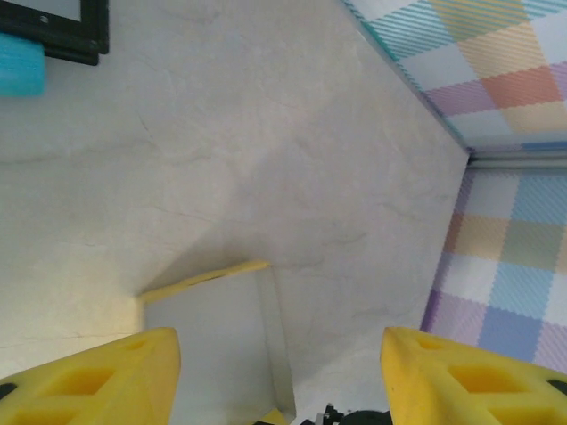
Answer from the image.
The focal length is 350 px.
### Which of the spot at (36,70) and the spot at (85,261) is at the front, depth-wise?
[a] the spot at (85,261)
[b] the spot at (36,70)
[b]

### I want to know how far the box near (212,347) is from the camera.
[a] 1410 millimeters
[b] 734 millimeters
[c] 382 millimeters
[c]

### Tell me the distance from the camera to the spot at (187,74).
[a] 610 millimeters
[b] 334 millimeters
[b]

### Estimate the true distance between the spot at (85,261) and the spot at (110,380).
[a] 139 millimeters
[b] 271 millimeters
[b]

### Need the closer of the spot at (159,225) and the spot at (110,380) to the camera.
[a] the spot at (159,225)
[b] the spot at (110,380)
[b]

